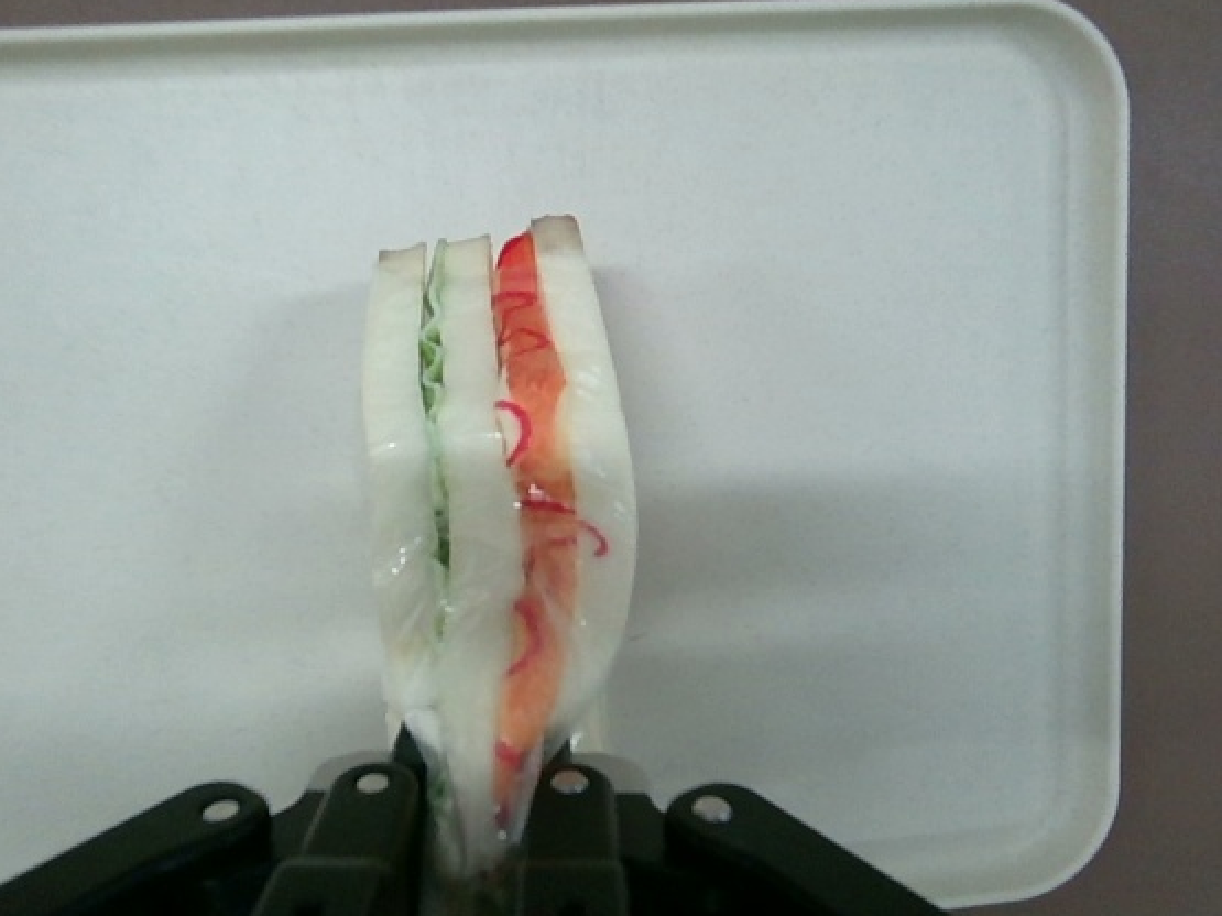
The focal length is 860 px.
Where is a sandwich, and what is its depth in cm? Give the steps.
Position in the image: (498, 533)
Edges: (373, 563), (635, 547)
Apparent span = sqrt((635 - 373)^2 + (563 - 547)^2) = 262 px
Physical span: about 4.7 cm
Distance = focal length * physical span / apparent span = 860 * 4.7 / 262 = 15.4 cm
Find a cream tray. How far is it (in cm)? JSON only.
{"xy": [115, 344], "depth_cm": 23.1}
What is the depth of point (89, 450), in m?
0.234
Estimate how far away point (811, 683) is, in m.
0.258
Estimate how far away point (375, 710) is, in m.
0.248
